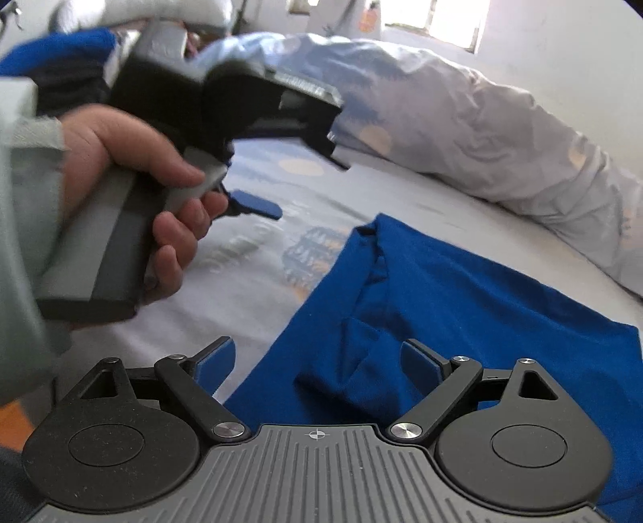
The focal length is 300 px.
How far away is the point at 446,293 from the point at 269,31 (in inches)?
60.29

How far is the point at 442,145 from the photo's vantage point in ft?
1.928

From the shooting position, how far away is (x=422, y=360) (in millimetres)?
109

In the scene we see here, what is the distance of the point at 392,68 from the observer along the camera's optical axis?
0.581 meters

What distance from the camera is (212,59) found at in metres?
0.697

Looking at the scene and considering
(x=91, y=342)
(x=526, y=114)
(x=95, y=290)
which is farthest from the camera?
(x=526, y=114)

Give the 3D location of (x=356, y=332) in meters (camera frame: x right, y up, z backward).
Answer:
(0.027, -0.041, -0.203)

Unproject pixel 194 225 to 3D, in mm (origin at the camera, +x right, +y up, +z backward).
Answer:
(-64, 24, -149)

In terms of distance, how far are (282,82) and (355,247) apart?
0.575ft

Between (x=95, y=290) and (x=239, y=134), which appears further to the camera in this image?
(x=239, y=134)

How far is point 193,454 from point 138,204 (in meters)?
0.121

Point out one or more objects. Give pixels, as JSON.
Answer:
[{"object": "pillow", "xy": [150, 12]}]

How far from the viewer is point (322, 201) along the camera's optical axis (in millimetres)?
368

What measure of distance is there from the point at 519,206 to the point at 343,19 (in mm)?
1060

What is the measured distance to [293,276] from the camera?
0.768ft

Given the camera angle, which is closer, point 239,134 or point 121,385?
point 121,385

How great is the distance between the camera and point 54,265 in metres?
0.089

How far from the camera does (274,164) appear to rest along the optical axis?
1.468 feet
